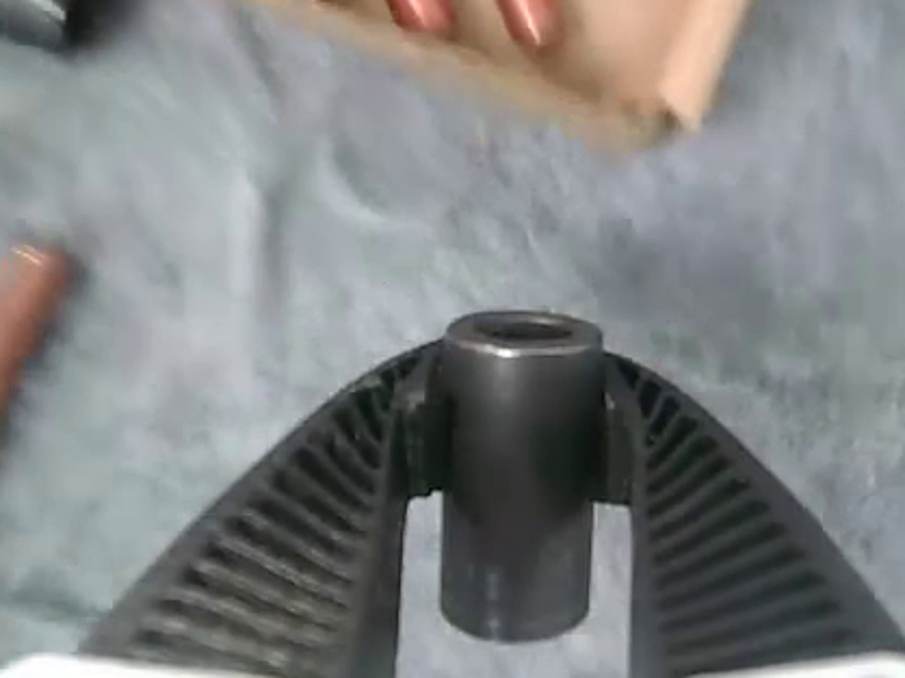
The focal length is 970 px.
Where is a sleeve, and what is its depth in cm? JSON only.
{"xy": [522, 507], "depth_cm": 10.9}
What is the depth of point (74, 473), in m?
0.148
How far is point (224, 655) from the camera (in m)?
0.077
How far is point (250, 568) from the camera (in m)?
0.086
